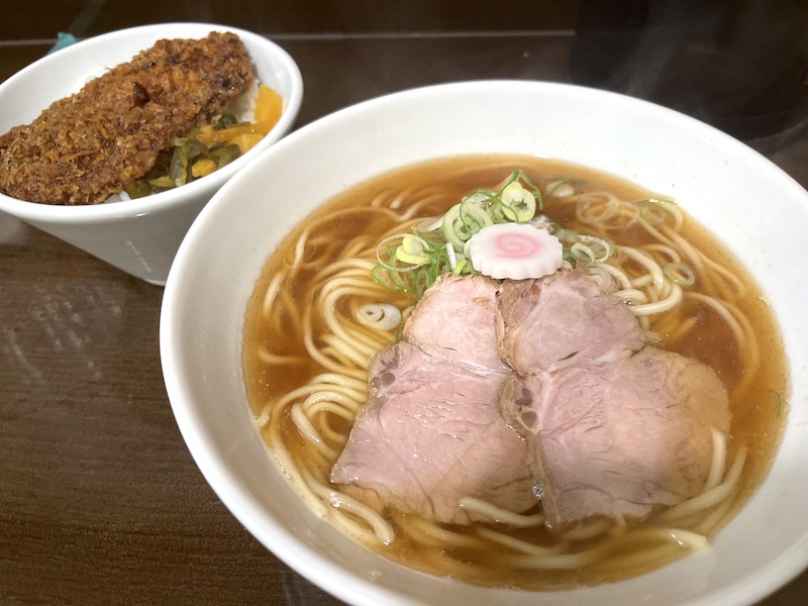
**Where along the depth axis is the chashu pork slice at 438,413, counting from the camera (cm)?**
Approximately 23.5 centimetres.

